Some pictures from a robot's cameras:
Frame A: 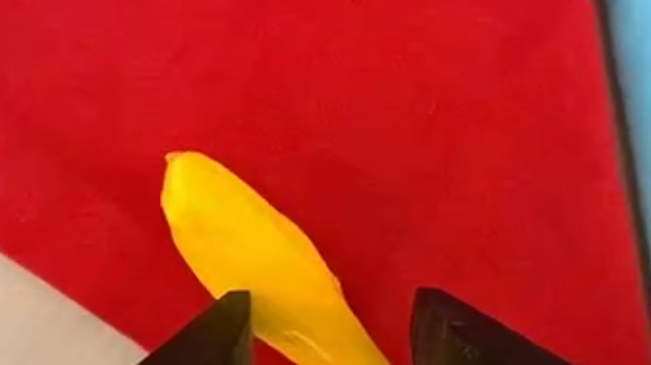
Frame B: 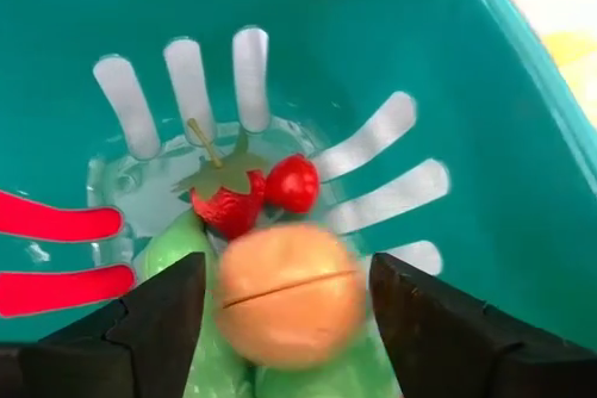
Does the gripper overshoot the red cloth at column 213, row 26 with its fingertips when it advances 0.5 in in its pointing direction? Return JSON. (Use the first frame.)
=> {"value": false}
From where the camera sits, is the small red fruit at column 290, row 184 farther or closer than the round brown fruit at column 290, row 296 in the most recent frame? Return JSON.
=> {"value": "farther"}
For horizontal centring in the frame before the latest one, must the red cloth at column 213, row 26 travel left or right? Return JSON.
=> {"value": "right"}
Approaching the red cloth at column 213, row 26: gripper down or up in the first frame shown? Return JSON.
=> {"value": "up"}
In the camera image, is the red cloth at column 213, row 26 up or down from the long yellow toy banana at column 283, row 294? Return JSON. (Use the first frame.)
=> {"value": "up"}
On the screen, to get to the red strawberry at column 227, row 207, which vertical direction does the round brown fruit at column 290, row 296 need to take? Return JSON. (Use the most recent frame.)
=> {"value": "up"}
